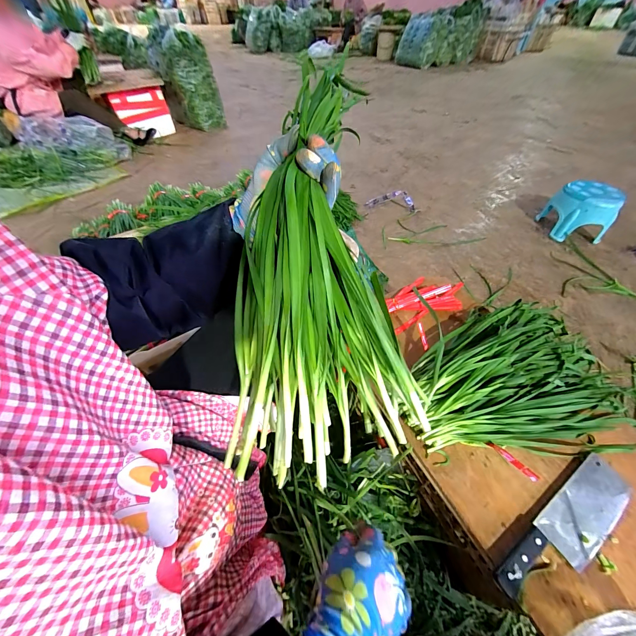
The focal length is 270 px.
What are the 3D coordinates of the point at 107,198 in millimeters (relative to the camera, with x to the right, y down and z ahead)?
(-1278, -724, 1666)

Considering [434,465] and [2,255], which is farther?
[434,465]

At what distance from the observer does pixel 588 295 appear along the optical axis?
3.474ft

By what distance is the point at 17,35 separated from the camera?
5.161ft

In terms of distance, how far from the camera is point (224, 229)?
0.960 feet

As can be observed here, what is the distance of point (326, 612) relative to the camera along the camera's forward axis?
9.84 inches

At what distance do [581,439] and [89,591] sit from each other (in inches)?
26.22

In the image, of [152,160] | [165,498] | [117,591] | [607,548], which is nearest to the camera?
[117,591]

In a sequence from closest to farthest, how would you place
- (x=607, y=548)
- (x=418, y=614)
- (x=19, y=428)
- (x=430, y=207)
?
(x=19, y=428)
(x=607, y=548)
(x=418, y=614)
(x=430, y=207)

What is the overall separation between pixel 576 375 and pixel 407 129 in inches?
93.02

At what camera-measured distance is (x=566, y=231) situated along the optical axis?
1.244m

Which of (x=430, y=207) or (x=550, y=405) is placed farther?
(x=430, y=207)

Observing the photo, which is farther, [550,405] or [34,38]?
[34,38]

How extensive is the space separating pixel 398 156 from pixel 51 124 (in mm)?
2157

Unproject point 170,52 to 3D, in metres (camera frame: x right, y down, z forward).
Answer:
(-1.022, -1.834, 1.898)

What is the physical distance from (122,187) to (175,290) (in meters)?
1.927

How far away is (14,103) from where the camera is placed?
1.751 metres

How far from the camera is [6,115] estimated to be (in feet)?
5.791

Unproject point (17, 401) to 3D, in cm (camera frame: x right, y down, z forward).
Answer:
(-18.2, 5.0, 16.6)

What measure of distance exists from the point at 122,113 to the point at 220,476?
8.696 feet

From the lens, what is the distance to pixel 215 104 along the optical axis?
2.213m

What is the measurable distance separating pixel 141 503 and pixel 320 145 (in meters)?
0.366

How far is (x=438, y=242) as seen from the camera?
128.9 cm
